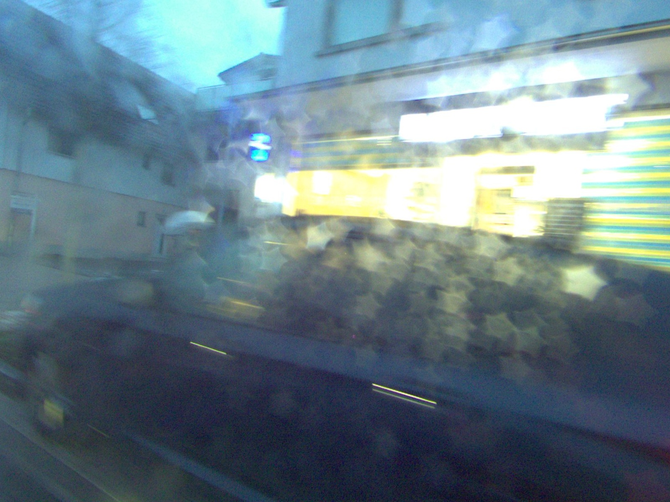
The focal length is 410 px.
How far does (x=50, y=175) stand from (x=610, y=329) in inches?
724

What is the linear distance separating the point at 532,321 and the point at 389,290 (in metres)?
0.55

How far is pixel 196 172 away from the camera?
21292mm

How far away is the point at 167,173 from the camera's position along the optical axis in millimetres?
22180

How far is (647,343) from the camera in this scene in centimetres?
135

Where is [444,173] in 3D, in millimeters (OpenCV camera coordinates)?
(1549, -1052, 5955)

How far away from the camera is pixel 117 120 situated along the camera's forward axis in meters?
4.96

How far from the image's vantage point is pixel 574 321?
56.5 inches

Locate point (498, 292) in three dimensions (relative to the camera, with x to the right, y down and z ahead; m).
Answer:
(0.61, 0.15, 1.56)

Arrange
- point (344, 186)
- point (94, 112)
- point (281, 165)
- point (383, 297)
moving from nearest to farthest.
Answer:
point (383, 297)
point (94, 112)
point (281, 165)
point (344, 186)

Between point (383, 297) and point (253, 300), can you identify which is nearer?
point (383, 297)

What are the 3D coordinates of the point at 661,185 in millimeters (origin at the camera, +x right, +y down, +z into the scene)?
(3628, -693, 4726)

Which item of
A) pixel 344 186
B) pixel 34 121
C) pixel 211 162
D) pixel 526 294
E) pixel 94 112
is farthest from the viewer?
pixel 211 162

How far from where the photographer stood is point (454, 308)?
1.95 m

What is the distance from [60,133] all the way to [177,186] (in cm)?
522

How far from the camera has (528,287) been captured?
1596mm

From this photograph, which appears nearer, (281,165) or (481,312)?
(481,312)

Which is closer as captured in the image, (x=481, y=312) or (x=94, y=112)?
(x=481, y=312)

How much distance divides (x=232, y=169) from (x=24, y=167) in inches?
327

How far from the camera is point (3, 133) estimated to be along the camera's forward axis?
14.0 meters

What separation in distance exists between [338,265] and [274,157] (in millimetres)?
6038

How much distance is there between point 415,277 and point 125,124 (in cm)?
428

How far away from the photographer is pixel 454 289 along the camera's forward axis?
173 cm
